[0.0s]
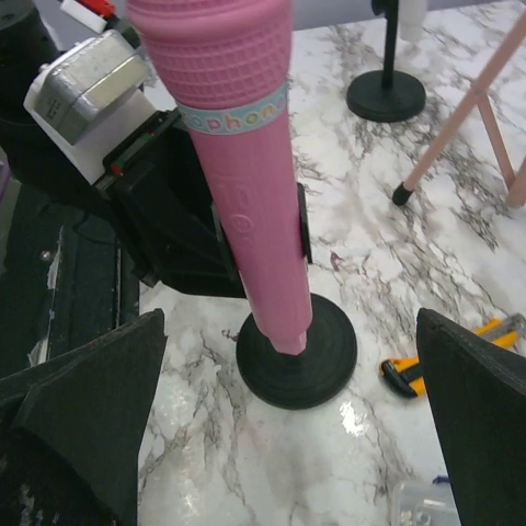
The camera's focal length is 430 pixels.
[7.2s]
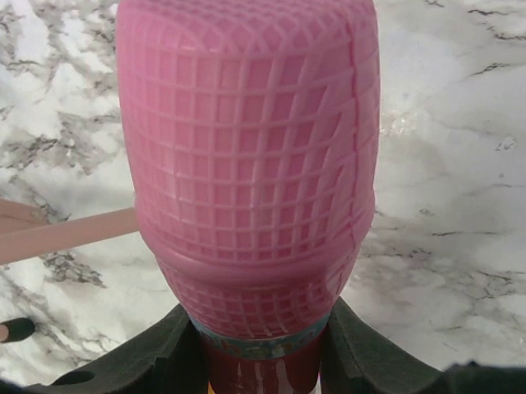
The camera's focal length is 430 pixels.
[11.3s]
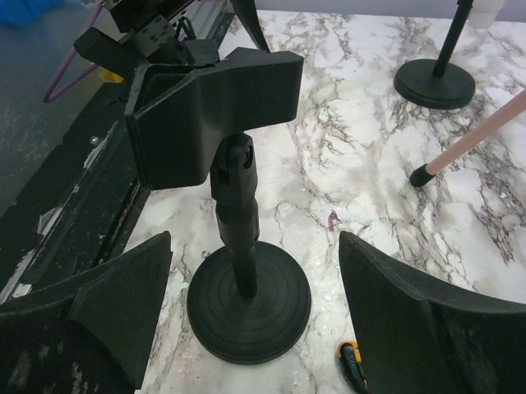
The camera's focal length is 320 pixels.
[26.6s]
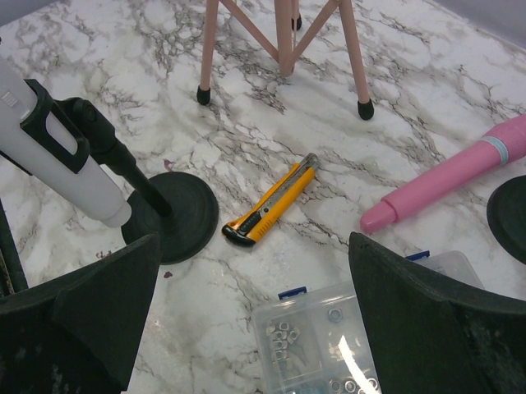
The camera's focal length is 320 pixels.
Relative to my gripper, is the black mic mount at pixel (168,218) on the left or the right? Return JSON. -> {"estimate": "left"}
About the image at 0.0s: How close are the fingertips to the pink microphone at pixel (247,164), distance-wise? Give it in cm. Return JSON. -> {"estimate_cm": 5.5}
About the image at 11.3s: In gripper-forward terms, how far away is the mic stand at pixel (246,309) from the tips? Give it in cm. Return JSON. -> {"estimate_cm": 2.2}
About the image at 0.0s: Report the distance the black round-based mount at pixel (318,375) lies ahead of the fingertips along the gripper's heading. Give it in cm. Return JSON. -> {"estimate_cm": 8.6}
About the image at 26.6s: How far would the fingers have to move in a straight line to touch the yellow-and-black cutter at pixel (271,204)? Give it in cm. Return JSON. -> {"estimate_cm": 21.7}
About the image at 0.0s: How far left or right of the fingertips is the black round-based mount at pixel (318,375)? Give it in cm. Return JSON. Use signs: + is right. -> {"right_cm": 1.8}
